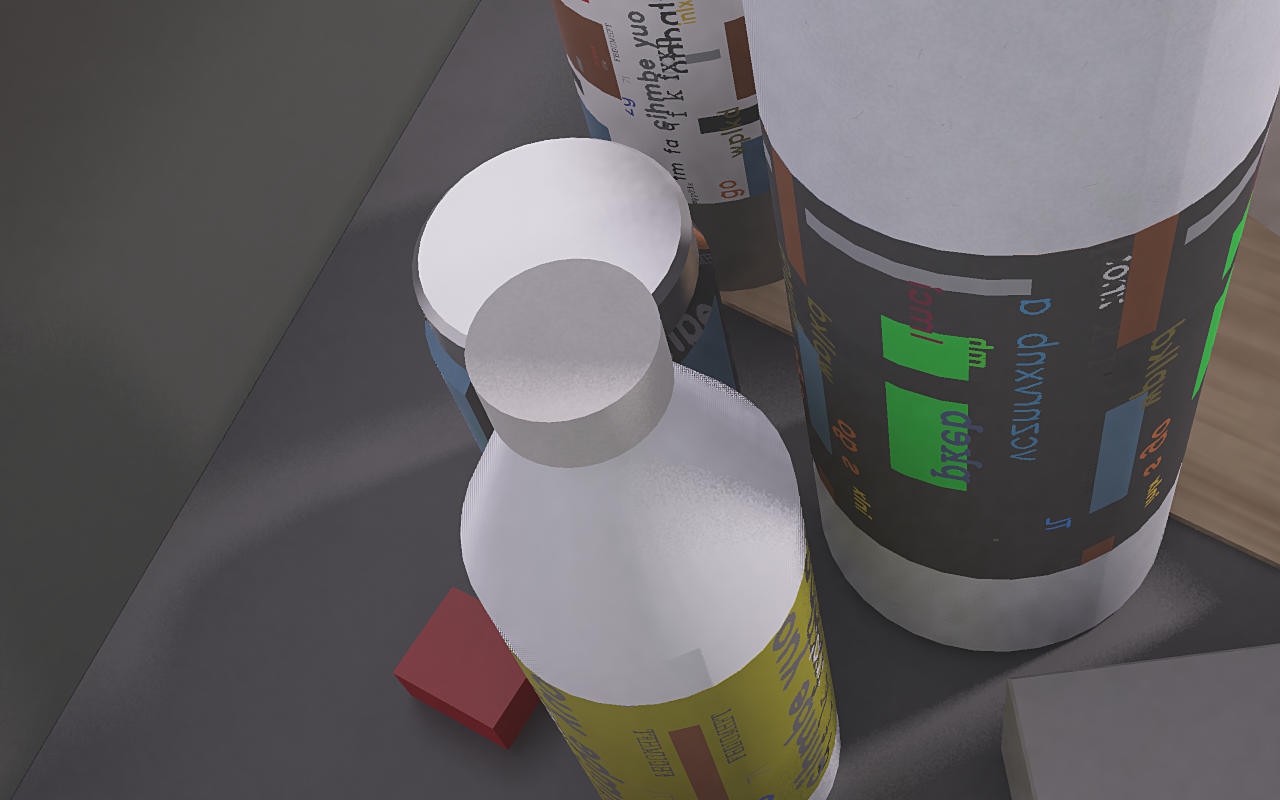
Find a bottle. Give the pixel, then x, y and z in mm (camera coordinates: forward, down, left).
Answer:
[644,549], at (230, 24, -1)

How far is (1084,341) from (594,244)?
10.8 centimetres

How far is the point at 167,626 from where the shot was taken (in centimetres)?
40.3

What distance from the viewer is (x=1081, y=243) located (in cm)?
22.5

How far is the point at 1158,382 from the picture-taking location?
10.58 inches

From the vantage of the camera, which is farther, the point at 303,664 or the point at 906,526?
the point at 303,664

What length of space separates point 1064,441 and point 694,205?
154 mm

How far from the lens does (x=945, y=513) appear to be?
0.301m

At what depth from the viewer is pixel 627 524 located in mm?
228

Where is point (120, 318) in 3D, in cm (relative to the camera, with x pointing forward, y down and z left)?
(50.0, -2.8, 18.0)

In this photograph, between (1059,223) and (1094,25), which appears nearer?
(1094,25)

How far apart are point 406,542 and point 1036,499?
185 mm

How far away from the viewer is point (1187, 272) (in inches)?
9.56

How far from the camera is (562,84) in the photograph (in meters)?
0.494

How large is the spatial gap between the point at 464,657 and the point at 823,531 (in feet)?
0.327

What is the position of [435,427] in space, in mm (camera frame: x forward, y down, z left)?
(424, 8, 60)

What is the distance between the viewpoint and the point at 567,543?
0.231 meters

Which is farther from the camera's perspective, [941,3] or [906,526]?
[906,526]
